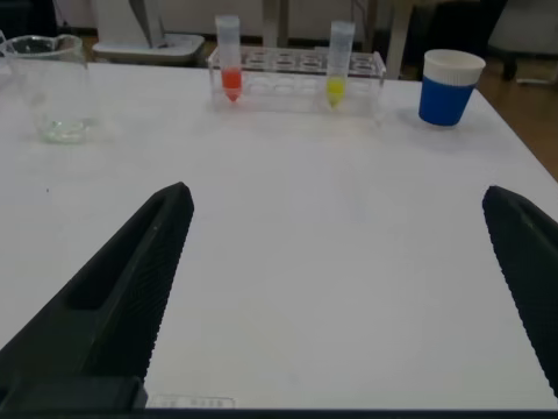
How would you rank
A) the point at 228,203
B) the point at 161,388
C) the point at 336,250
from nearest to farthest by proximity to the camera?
the point at 161,388
the point at 336,250
the point at 228,203

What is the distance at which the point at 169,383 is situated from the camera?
24.3 centimetres

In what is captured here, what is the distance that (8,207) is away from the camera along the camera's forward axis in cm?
38.2

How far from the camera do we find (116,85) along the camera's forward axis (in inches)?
24.56

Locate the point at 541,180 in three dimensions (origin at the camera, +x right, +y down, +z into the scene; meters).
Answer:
(0.309, -0.034, 0.419)

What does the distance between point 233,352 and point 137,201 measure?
0.20m

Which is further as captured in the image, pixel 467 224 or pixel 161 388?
pixel 467 224

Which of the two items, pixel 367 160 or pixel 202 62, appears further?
pixel 202 62

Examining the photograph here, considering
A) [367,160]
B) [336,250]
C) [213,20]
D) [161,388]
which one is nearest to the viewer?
[161,388]

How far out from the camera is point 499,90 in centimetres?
253.2

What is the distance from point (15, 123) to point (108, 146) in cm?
14.5

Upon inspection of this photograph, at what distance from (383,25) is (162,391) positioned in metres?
3.10

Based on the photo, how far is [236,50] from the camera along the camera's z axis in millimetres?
506

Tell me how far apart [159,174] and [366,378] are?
1.000 feet

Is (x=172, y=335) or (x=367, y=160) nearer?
(x=172, y=335)

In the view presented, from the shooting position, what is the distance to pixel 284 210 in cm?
37.9

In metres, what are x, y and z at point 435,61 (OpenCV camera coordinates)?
(0.200, -0.189, 0.467)

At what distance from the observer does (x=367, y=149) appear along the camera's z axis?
0.47 metres

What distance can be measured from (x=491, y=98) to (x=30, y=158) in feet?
8.84

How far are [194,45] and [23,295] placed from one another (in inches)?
87.42

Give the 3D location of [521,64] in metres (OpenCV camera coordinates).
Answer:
(2.011, -1.202, 2.966)

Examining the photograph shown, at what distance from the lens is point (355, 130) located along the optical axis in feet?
1.67

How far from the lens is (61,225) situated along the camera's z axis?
0.36 m
